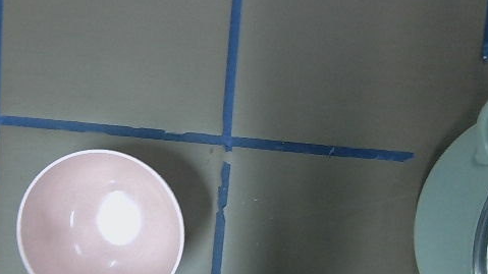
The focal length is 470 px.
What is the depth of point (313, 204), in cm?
47.1
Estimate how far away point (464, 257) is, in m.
0.357
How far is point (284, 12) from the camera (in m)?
0.458
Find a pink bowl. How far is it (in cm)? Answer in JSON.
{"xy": [101, 225], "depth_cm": 47.5}
